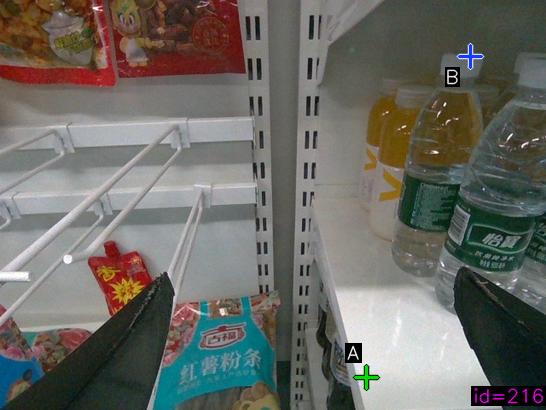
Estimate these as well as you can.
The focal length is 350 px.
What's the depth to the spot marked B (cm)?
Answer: about 28.5 centimetres
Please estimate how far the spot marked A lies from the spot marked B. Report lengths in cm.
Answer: about 27.9 centimetres
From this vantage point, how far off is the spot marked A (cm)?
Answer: about 28.2 centimetres
